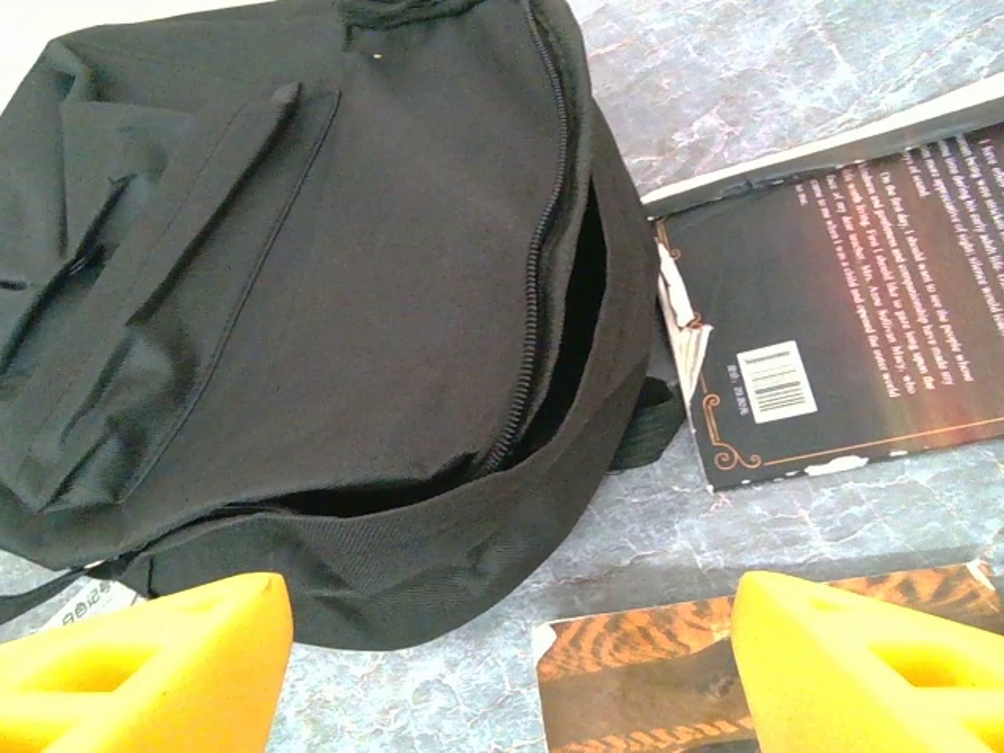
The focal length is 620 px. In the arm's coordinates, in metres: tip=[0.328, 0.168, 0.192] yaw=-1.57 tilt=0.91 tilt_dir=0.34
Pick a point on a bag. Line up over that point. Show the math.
Bag: at (330, 251)
Where the gripper would land: (677, 613)
Gap right in the image ≈ -0.119 m
Gap up in the image ≈ 0.145 m
Image right, in the arm's axes = (cos(yaw), sin(yaw)) = (cos(-1.57), sin(-1.57)) = (0.001, -1.000)
Image up, in the arm's axes = (-sin(yaw), cos(yaw)) = (1.000, 0.001)
Move = gap right * image right + gap up * image up = -0.119 * (0.001, -1.000) + 0.145 * (1.000, 0.001) = (0.145, 0.119) m
Goal = tip + move = (0.328, 0.168) + (0.145, 0.119) = (0.473, 0.287) m
Length of the move = sqrt(0.145^2 + 0.119^2) = 0.188 m
Lined up before moving (within 0.02 m)? 0.188 >= 0.02, so no
